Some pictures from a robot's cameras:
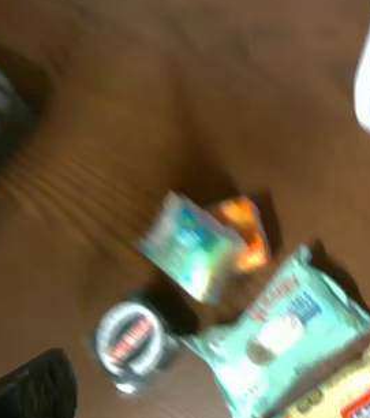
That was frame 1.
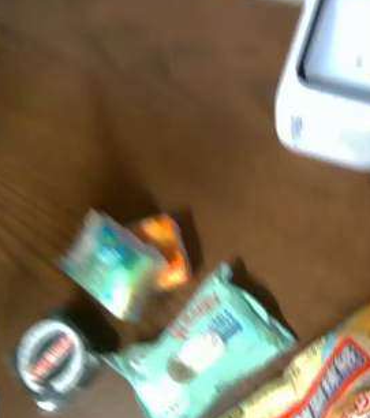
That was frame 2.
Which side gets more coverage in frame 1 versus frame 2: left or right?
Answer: Left
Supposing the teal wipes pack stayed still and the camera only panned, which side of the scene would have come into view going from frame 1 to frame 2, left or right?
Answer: Right
